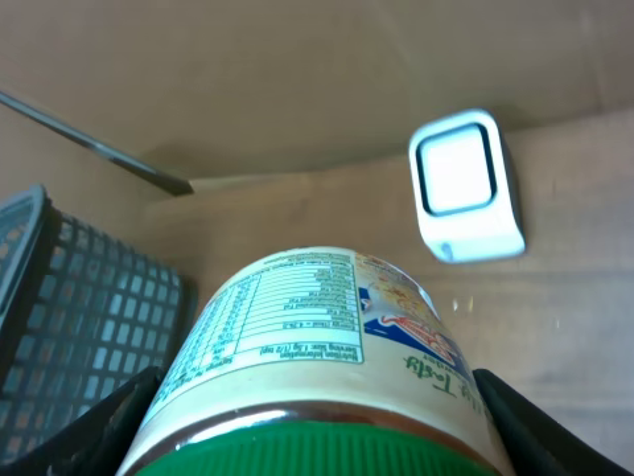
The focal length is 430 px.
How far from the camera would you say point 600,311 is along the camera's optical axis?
0.354 meters

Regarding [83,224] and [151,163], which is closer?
[83,224]

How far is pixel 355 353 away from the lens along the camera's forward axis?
6.9 centimetres

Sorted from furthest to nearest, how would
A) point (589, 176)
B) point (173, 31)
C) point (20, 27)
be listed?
point (20, 27) → point (173, 31) → point (589, 176)

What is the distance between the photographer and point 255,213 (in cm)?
70.5

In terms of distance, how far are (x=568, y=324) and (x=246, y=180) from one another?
1.819ft

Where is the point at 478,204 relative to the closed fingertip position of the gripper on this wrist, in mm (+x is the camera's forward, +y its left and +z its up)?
(289, -145, 65)

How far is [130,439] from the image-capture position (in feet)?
0.242

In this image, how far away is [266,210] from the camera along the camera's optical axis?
69.0 cm

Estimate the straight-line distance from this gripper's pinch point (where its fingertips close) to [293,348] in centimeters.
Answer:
3.1

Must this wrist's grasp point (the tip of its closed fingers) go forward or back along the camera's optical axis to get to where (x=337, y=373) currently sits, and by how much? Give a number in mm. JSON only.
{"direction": "back", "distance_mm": 30}

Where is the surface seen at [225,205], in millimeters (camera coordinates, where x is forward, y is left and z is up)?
(771, 164, 58)

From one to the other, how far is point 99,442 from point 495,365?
1.278 ft

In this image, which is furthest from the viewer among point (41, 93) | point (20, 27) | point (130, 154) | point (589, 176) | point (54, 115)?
point (130, 154)

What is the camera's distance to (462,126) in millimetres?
396

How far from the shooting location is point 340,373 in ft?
0.212

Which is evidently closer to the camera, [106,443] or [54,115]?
[106,443]

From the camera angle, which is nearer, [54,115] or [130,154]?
[54,115]

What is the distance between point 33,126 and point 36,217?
0.446 meters

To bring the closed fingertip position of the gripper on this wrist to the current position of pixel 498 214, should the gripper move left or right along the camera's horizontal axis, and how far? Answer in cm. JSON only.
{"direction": "right", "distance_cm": 15.9}

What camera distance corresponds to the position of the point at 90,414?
0.071m

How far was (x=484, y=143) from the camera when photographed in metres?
0.383

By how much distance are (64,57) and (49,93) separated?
14.1 centimetres

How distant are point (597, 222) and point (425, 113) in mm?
206

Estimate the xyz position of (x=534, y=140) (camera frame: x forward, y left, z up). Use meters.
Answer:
(0.447, -0.229, 0.102)

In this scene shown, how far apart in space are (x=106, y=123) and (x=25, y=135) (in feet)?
0.758

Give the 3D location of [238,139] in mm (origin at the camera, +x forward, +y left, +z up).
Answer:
(656, 120, 150)
